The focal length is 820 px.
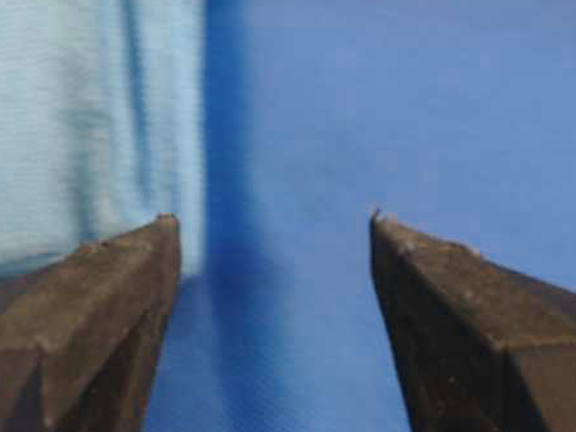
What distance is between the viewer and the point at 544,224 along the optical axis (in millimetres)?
214

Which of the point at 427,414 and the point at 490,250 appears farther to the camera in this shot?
the point at 490,250

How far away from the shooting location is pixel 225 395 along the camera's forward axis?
0.623 feet

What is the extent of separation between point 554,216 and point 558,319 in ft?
0.39

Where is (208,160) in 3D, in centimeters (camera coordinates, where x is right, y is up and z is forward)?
(-2.0, 1.4, 20.5)

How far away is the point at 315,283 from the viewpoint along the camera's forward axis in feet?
0.66

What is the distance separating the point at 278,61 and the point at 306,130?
0.02m

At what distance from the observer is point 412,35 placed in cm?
22.4

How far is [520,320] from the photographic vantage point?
102mm

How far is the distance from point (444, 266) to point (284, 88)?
10.1 centimetres

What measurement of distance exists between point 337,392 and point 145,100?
0.267 feet

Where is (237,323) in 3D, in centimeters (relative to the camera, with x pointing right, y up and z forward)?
(-1.2, -2.6, 19.5)

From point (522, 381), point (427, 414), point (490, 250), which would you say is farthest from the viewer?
point (490, 250)

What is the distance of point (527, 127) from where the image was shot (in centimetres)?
22.1

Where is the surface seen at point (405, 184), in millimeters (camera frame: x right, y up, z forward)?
(30, 8, 212)

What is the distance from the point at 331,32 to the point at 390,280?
95mm

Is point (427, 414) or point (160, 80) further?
point (160, 80)

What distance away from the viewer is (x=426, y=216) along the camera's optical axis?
21.0 centimetres

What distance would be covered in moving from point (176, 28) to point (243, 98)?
27 mm

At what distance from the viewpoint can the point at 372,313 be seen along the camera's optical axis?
0.658 ft

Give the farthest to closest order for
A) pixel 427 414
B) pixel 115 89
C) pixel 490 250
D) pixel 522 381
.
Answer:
pixel 490 250 > pixel 115 89 > pixel 427 414 > pixel 522 381

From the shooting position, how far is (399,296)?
0.469ft
